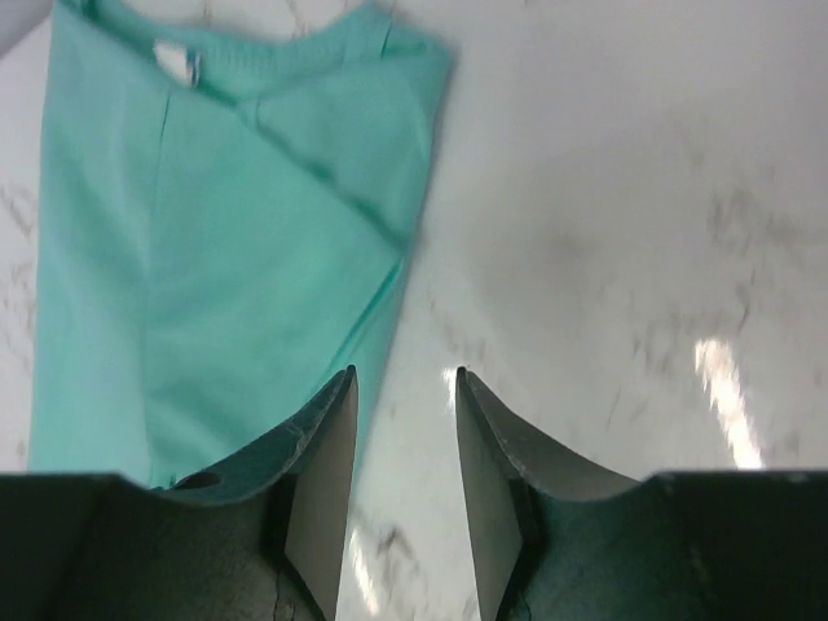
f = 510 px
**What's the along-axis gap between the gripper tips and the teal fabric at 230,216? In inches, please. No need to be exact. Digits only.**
4

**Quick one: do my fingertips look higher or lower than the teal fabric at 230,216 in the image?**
lower

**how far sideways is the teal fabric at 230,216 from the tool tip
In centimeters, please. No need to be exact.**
left 8

